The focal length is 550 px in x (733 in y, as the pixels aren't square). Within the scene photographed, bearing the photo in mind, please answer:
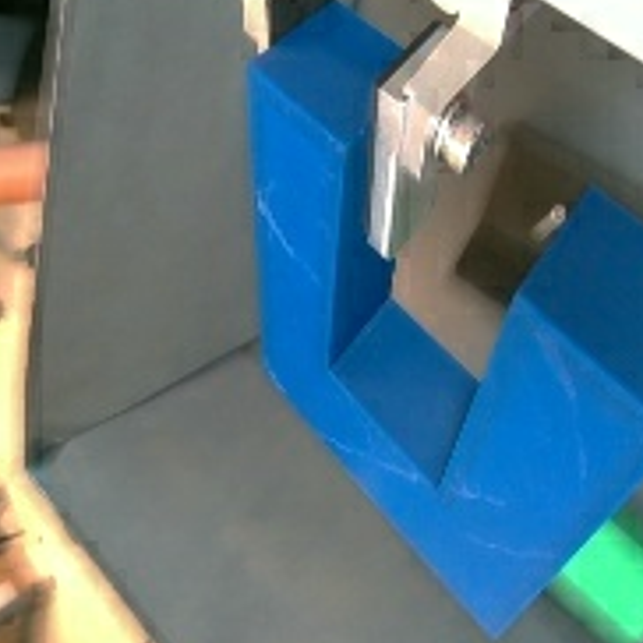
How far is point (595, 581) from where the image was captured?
1.245 feet

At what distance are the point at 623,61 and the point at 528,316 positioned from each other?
31.7 cm

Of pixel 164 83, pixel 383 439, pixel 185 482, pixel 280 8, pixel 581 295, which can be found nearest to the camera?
pixel 581 295

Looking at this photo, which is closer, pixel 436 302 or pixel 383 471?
pixel 383 471

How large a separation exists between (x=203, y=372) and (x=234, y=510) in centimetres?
10.8

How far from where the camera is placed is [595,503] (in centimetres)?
10.7

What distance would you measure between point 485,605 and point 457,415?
0.041m

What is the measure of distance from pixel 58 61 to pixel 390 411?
0.371 m

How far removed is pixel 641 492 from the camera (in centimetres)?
38.4

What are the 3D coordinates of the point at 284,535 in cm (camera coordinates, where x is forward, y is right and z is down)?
(46.8, -3.1, 13.4)

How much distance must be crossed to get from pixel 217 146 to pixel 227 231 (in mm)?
57

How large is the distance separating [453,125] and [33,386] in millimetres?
490

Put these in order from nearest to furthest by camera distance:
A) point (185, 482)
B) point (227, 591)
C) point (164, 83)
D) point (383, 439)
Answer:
point (383, 439) → point (164, 83) → point (227, 591) → point (185, 482)

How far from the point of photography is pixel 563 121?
1.211 feet

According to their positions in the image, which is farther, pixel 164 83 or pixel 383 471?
pixel 164 83

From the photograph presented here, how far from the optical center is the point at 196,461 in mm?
503

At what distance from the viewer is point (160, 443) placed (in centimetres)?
51.4

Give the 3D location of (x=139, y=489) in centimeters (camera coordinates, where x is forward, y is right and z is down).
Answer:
(50.1, -16.5, 11.4)

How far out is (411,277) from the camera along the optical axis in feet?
1.462

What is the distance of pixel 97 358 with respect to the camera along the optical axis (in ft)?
1.646

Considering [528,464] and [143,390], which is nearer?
[528,464]

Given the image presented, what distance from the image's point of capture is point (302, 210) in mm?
132

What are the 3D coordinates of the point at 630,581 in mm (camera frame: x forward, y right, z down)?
(368, 203, 128)
